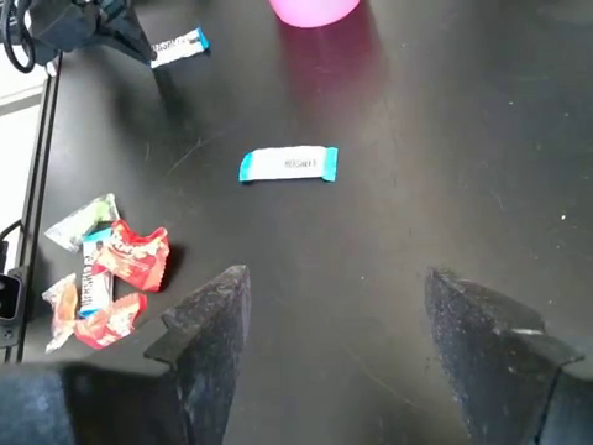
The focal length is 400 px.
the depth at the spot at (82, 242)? 40.3 centimetres
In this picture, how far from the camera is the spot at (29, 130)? 50.6 centimetres
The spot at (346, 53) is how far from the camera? 43.5 centimetres
